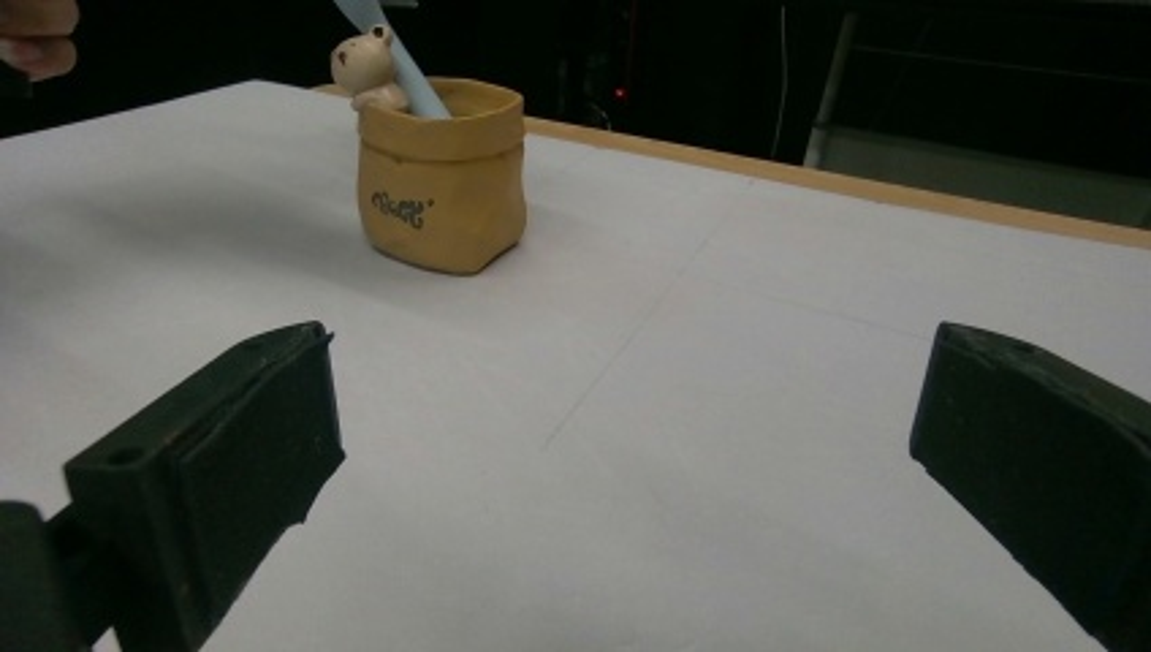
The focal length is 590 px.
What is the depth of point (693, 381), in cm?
22.7
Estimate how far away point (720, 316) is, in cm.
26.5
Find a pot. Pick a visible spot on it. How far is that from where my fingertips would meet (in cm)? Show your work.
Where the fingertips would meet: pixel (620, 360), depth ≈ 11.2 cm
Pot: pixel (443, 175), depth ≈ 26.0 cm
Forward = object depth − fingertip depth = 26.0 − 11.2 = 14.8 cm
Right of the fingertips ≈ -6.6 cm
Down from the fingertips ≈ -7.3 cm
Total distance = √(forward² + right² + down²) = √(14.8² + (-6.6)² + (-7.3)²) = 17.8 cm
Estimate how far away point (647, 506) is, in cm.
18.0
